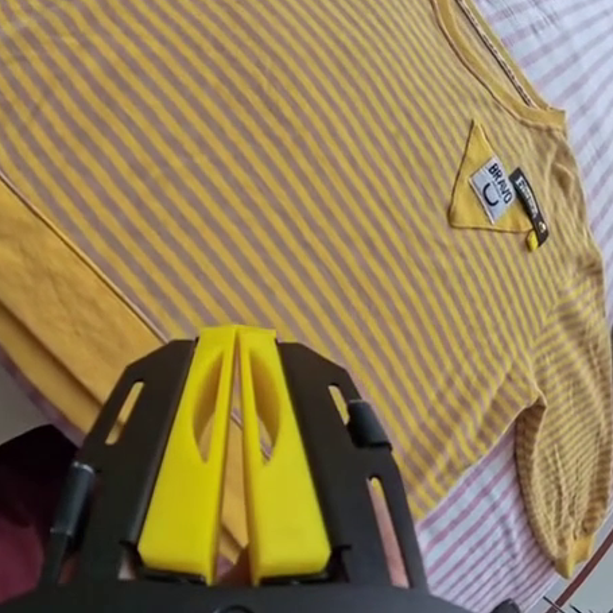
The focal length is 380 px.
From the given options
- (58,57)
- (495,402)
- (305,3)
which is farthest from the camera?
(495,402)

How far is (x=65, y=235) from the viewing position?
276 mm

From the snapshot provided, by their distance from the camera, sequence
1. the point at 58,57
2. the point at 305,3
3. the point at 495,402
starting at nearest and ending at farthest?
the point at 58,57
the point at 305,3
the point at 495,402

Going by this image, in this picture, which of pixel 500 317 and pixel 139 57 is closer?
pixel 139 57

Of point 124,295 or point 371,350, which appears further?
point 371,350

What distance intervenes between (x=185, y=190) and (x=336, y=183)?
147mm

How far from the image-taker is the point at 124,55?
28.6cm

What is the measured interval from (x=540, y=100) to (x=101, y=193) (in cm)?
61.8

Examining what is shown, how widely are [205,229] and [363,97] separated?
0.735ft

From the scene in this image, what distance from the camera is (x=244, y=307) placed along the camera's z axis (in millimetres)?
341

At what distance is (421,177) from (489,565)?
595 millimetres

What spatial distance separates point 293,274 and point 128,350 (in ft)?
0.545

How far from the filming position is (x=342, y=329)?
1.252 feet

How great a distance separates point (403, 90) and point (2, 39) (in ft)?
1.395

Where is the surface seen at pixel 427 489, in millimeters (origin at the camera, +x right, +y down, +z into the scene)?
(152, 212, 414)

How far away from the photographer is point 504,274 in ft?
1.513

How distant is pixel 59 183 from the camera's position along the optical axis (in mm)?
274

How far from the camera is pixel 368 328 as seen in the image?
39.3cm

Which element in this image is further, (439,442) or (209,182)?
(439,442)

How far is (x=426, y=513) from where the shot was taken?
0.414 meters

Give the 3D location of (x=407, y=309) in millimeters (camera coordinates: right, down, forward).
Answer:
(110, 2, 409)

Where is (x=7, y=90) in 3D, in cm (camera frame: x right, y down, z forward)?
(-26.2, -20.9, 24.5)

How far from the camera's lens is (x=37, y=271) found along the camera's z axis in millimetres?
266
